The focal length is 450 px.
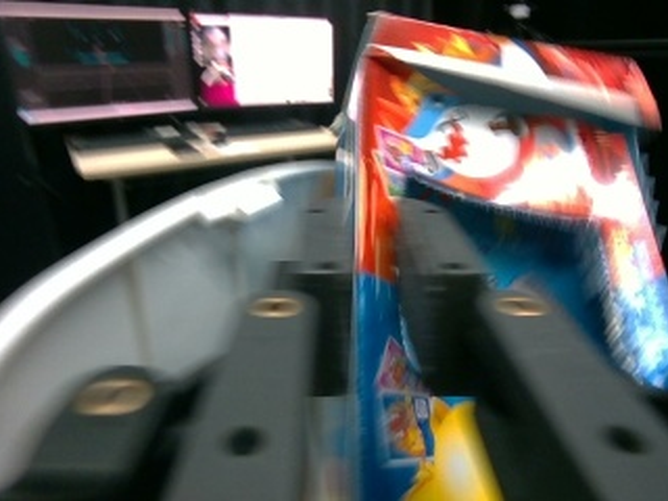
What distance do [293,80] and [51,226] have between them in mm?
1154

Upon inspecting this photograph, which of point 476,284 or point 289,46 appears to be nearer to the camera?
point 476,284

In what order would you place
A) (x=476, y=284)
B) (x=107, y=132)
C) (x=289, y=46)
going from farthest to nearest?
(x=289, y=46) → (x=107, y=132) → (x=476, y=284)

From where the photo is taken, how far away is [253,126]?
1.924 metres

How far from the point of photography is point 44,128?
5.121ft

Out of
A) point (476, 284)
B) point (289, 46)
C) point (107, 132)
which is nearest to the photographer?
point (476, 284)

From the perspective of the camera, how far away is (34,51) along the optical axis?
1503 mm

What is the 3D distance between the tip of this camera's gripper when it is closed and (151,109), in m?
1.890

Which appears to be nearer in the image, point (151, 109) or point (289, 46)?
point (151, 109)

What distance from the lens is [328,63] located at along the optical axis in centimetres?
208.7

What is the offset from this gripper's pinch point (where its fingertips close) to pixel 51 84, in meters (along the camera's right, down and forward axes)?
(-0.981, -0.571, 1.441)

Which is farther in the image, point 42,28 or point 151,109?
point 151,109

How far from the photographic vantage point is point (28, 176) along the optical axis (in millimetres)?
1358

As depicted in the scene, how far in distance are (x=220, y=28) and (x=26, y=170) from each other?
0.918 m

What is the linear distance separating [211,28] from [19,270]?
1.138 m

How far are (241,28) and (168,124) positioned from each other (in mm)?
494

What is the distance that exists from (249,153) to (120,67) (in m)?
0.598

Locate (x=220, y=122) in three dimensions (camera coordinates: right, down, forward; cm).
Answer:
(-48.3, -54.6, 192.9)

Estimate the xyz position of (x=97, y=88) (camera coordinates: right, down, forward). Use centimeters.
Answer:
(-85.7, -58.5, 163.8)

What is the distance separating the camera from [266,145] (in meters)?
1.690

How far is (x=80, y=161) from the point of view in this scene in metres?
1.410

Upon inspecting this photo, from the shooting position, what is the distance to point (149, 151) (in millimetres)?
1531

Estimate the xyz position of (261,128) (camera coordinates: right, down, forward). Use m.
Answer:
(-0.303, -0.514, 1.913)

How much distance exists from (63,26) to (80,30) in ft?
0.165

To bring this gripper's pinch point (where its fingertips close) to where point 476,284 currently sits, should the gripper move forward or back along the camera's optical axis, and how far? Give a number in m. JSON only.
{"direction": "back", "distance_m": 0.028}

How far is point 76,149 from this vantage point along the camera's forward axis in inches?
59.55
